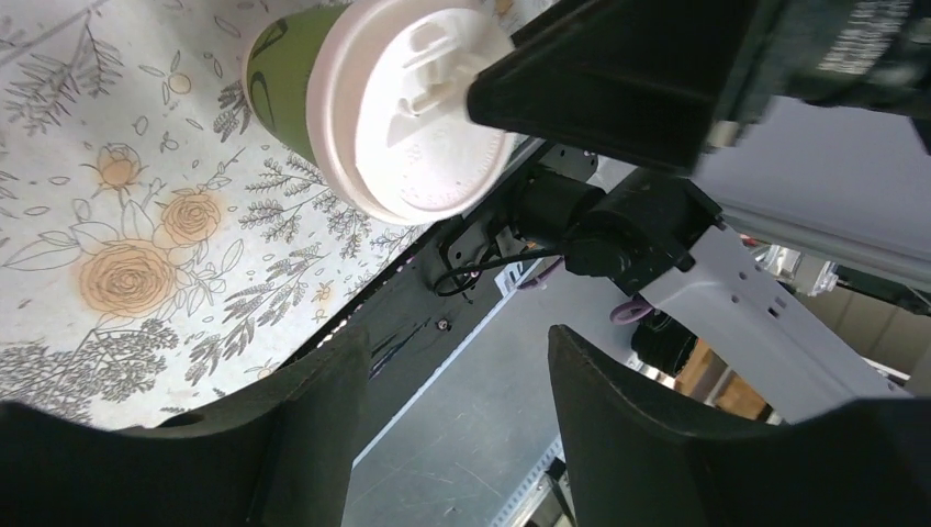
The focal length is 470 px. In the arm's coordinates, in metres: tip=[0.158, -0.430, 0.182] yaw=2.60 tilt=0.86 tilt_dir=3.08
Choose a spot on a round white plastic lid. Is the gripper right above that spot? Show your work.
Round white plastic lid: at (412, 161)
Spot straight below the gripper: (238, 193)
Offset right in the picture ≈ 0.023 m
Offset up in the picture ≈ 0.038 m
Picture right, in the arm's axes = (cos(yaw), sin(yaw)) = (cos(2.60), sin(2.60)) = (-0.857, 0.516)
Picture up, in the arm's axes = (-sin(yaw), cos(yaw)) = (-0.516, -0.857)
Move = offset right · picture right + offset up · picture up = 0.023 · (-0.857, 0.516) + 0.038 · (-0.516, -0.857) = (-0.039, -0.021) m
Target = tip + move = (0.158, -0.430) + (-0.039, -0.021) = (0.119, -0.451) m
Length of the move = √((-0.039)² + (-0.021)²) = 0.044 m
Lined up (within 0.02 m)? 0.044 ≥ 0.02, so no
